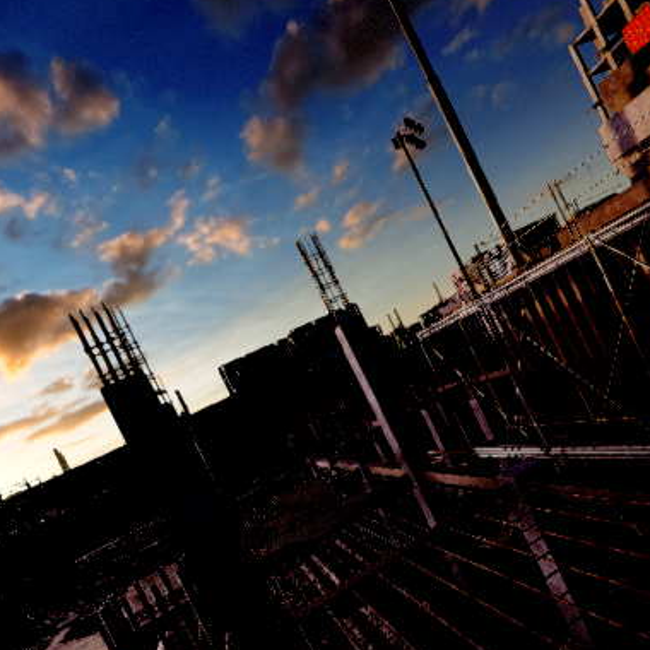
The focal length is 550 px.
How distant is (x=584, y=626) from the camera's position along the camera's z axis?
27.0ft

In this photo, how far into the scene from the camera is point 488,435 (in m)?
19.6

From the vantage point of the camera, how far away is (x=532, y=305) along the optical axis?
1374 centimetres

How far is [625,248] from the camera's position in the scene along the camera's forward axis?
1044 cm

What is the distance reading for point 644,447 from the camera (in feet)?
30.9

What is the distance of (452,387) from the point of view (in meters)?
30.3

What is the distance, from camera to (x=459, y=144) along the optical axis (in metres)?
15.2

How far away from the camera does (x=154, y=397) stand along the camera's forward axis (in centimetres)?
778

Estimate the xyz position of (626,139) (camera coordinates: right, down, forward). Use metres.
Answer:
(7.40, -4.43, 13.22)

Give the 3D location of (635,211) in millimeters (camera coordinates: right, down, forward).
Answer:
(4638, -1645, 7942)

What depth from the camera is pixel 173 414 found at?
12.6 m

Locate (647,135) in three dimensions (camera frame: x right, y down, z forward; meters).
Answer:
(7.60, -4.34, 12.69)

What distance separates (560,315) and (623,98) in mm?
5601
